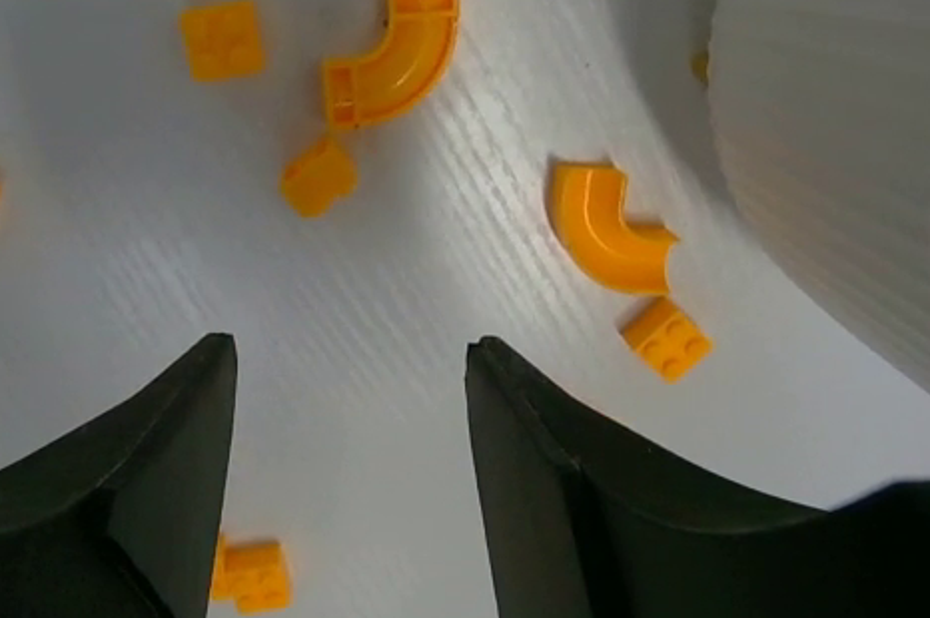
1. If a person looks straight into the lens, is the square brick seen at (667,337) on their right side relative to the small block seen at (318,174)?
no
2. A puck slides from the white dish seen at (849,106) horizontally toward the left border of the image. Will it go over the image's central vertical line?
yes
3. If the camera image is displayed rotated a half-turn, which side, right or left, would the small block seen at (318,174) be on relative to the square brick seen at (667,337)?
right
